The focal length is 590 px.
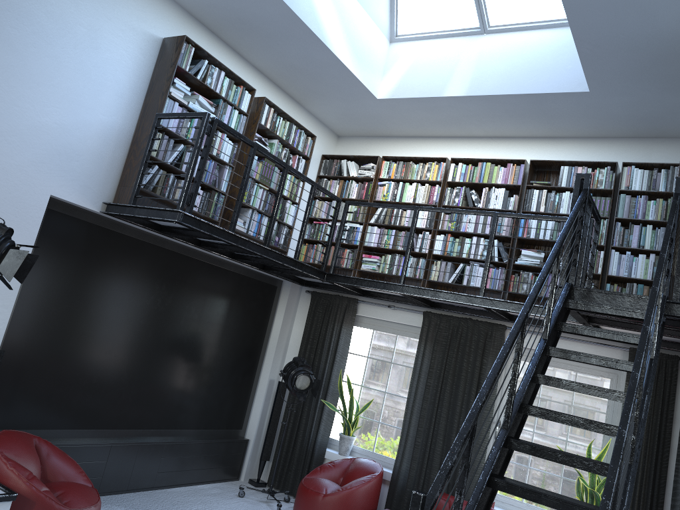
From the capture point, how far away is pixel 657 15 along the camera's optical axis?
4.16 metres

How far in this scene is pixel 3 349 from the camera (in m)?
4.56

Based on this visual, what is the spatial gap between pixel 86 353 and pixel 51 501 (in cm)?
164

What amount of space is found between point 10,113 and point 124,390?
2.70 metres

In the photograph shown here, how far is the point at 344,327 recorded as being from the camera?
7095 mm

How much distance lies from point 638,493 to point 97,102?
572 cm

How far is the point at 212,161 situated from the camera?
5756 mm

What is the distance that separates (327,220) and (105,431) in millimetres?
3482

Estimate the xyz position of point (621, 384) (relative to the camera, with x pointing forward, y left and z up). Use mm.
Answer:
(5639, -2702, -1464)

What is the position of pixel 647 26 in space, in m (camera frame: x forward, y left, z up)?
(4.31, -2.25, 1.50)

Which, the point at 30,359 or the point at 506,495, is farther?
the point at 506,495

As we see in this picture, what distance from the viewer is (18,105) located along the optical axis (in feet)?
14.3

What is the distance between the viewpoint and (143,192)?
17.1 feet

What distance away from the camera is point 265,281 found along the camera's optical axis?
718 centimetres

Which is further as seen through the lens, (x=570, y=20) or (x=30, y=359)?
(x=30, y=359)

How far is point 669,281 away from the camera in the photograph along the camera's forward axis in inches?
147

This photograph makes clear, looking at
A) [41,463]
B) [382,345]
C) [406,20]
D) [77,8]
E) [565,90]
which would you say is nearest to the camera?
[41,463]

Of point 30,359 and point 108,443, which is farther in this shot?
point 108,443

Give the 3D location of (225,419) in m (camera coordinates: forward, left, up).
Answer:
(6.79, 1.32, -2.17)

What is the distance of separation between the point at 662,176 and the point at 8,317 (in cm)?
582

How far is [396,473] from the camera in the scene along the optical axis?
246 inches

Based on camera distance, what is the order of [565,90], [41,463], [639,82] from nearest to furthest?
[41,463], [639,82], [565,90]

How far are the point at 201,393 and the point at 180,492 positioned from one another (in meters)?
0.99
